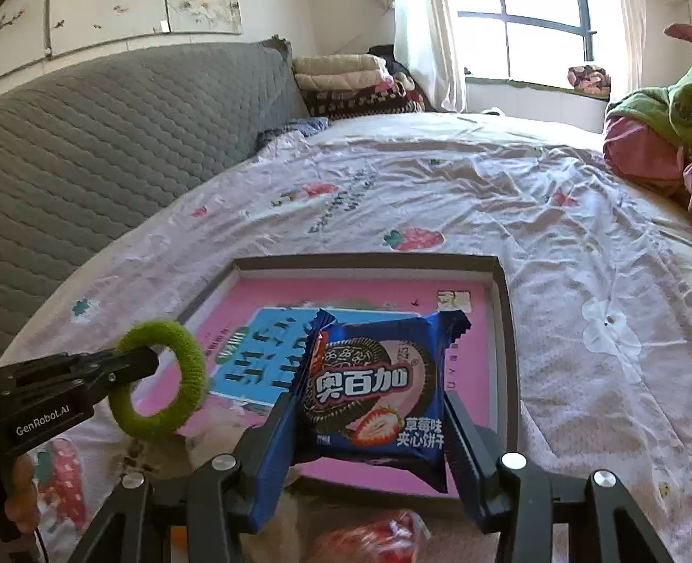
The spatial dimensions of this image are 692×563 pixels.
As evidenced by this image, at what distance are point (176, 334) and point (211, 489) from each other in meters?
0.143

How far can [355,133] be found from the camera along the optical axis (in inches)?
44.66

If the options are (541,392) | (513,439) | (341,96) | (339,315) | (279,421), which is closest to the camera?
(279,421)

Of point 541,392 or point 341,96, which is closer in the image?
point 541,392

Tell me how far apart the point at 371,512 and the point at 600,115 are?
3.149 m

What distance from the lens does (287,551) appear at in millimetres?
98

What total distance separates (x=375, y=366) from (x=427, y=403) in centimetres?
2.3

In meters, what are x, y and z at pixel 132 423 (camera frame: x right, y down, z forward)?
(-0.132, 0.080, 0.149)

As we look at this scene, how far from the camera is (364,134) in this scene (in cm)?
110.9

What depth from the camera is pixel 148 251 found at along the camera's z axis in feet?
1.727

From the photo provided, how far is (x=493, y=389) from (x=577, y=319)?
0.122 m

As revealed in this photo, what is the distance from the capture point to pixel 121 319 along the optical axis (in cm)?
36.3

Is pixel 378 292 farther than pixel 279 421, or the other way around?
pixel 378 292

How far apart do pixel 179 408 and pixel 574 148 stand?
92.6cm

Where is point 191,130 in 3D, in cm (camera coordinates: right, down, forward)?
(-53.7, -53.1, 93.5)

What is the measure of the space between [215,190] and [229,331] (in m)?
0.533

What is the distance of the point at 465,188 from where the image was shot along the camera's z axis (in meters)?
0.512

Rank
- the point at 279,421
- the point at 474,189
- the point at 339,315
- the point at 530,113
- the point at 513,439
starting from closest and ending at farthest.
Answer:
the point at 279,421, the point at 513,439, the point at 339,315, the point at 474,189, the point at 530,113

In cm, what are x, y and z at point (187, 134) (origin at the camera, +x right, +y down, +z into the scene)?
(-54.2, -51.0, 92.3)

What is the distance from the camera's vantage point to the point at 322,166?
0.725 m

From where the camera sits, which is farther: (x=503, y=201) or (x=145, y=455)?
(x=503, y=201)

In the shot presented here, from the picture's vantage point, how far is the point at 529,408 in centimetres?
18.3

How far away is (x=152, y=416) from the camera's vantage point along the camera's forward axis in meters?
0.157
